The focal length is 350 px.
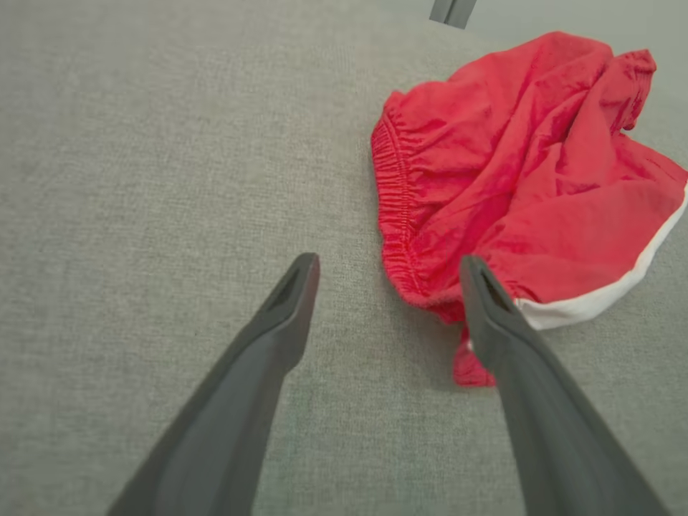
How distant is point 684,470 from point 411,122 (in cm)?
24.4

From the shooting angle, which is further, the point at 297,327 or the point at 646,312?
the point at 646,312

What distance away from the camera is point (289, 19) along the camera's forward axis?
0.986 feet

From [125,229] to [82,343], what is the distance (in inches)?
2.09

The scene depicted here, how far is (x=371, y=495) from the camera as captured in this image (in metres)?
0.143

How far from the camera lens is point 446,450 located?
0.505ft

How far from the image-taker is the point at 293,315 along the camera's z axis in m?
0.083

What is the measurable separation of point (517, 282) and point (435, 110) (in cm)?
11.7

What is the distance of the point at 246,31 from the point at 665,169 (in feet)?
1.193

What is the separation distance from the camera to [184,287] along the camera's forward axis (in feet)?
0.539

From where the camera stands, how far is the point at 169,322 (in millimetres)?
157

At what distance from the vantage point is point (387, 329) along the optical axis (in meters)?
0.170

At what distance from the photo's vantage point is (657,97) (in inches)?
15.60

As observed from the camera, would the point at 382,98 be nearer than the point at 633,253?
No

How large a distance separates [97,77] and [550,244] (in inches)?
11.11

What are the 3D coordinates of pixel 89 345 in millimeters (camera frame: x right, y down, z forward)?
(-103, 35, 150)

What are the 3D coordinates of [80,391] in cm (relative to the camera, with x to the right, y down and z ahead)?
(-10.1, 5.2, 14.3)

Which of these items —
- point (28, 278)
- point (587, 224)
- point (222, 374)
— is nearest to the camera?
point (222, 374)

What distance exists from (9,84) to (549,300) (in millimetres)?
316

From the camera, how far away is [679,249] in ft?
0.751

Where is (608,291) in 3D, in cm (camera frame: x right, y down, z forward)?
(12.7, 1.6, 15.6)

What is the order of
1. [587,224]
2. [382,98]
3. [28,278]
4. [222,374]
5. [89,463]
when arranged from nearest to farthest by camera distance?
[222,374], [89,463], [28,278], [587,224], [382,98]

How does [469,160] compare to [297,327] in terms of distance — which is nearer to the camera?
[297,327]
